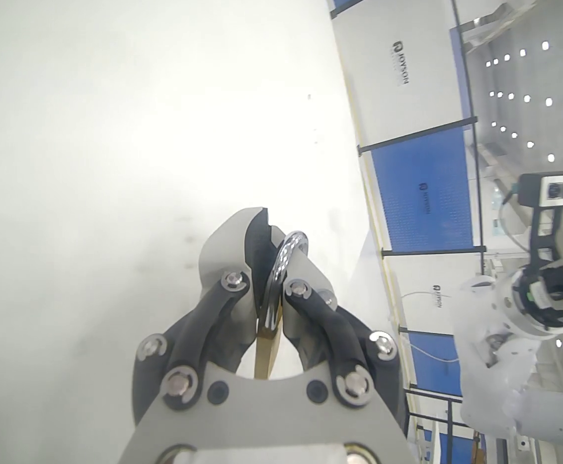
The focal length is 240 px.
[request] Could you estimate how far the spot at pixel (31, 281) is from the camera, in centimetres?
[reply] about 8.7cm
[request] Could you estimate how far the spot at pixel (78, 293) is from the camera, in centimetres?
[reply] about 10.1cm
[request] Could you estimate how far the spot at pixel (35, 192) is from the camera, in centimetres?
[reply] about 9.0cm
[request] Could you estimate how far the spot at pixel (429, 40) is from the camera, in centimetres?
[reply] about 208.5cm
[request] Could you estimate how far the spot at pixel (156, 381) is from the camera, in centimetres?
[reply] about 6.5cm
